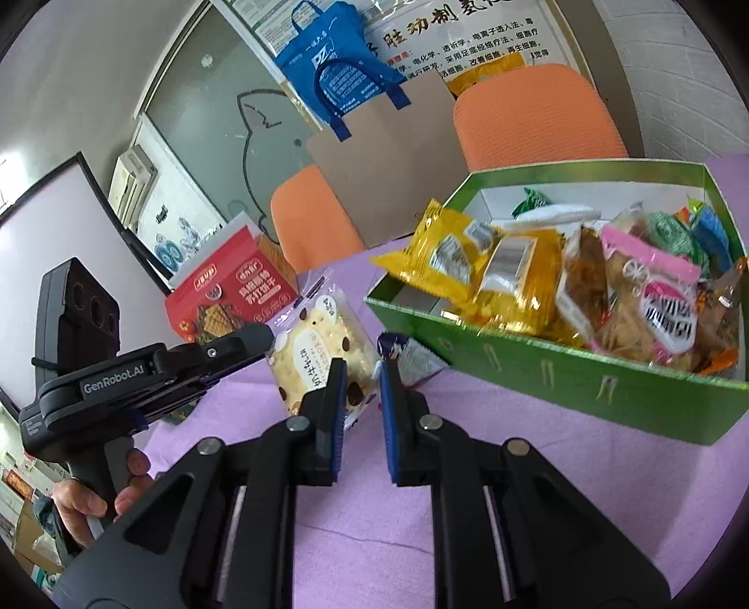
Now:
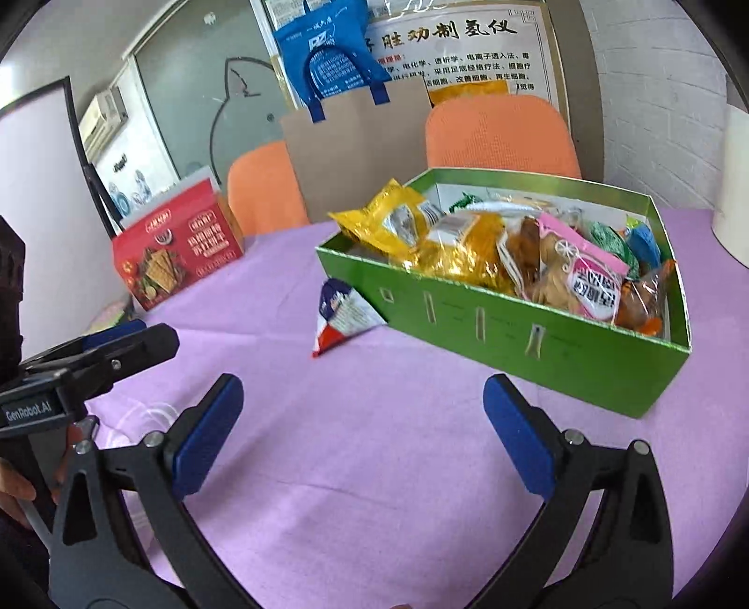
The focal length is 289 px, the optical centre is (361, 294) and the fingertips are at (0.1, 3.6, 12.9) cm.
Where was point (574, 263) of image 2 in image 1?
[645, 287]
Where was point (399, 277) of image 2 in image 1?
[457, 332]
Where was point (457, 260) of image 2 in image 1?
[518, 311]
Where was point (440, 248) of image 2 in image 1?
[498, 297]
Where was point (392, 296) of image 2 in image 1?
[452, 345]
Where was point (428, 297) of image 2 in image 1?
[489, 348]
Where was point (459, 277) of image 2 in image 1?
[522, 332]
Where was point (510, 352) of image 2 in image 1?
[580, 397]
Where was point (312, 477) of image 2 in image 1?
[386, 535]
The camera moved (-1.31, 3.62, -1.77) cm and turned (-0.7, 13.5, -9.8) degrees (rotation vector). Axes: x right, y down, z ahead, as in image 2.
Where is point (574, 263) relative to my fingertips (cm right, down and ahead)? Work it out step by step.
Same point in image 1: (645, 287)
Lens distortion: too large to triangulate
Depth ≈ 13.9 cm
Right of the camera ≈ 12.9 cm
Down from the camera ≈ -1.9 cm
From the fingertips = (right, down, depth) - fingertips = (12.9, -1.9, 13.9) - (0.1, 3.6, 12.9) = (12.8, -5.5, 1.0) cm
Between the fingers? no
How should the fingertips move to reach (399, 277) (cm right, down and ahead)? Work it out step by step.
Same point in image 1: (457, 332)
Lens distortion: small
Corrected for the turn = (457, 332) rotated by (0.7, -13.5, 9.8) degrees = (379, 336)
Parallax in y = 336 - 277 = 59 px
Pixels from centre = 336 - 294 = 42 px
Depth = (focal length * move down - pixels from centre * move ahead) / parallax = (289 * 3.62 - 42 * (-1.77)) / 59 = (1046.18 - (-74.34)) / 59 = 1120.52 / 59 = 19.0 cm
Right of the camera = (x - centre x) * depth / focal length = (399 - 361) * 19.0 / 289 = 2.5 cm
Down from the camera = (y - centre y) * depth / focal length = (277 - 294) * 19.0 / 289 = -1.1 cm
From the fingertips = (right, down, depth) - fingertips = (2.5, -1.1, 19.0) - (0.1, 3.6, 12.9) = (2.4, -4.7, 6.1) cm
Between the fingers? no
